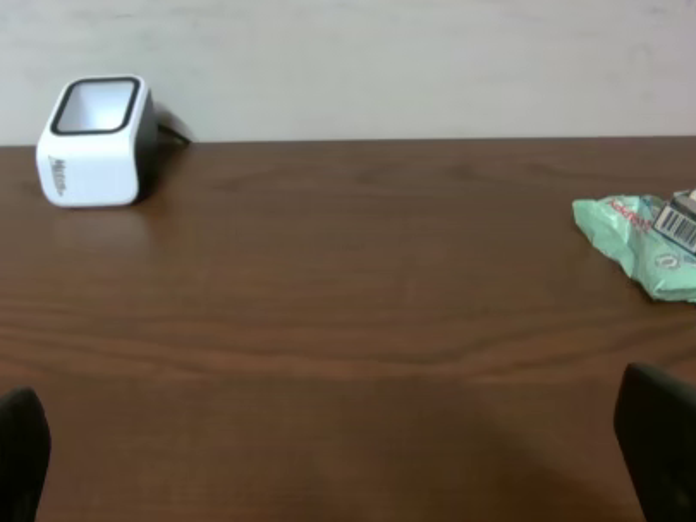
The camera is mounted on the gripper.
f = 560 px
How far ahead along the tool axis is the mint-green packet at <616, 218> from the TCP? 29.8 centimetres.
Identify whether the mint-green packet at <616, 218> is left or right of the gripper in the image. Right.
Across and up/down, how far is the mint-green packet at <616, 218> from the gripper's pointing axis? 21.4 centimetres right / 9.2 centimetres down.
